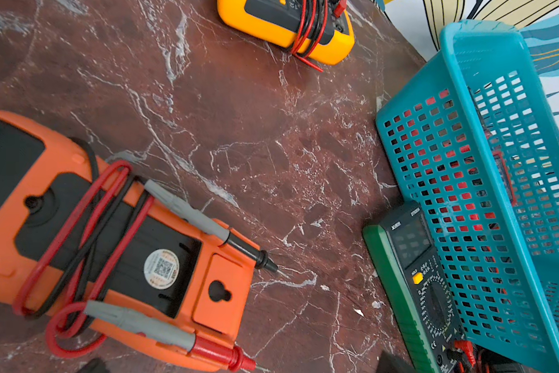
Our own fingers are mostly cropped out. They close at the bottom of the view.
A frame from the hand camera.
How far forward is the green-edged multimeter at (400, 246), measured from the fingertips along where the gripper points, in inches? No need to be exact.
7 in

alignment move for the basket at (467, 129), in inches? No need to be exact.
right: 8 in and up: 1 in

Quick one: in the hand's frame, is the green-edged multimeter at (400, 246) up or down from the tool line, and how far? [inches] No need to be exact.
down: 3 in

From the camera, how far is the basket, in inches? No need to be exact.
10 in

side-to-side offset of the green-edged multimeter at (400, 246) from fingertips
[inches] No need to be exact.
right: 6 in

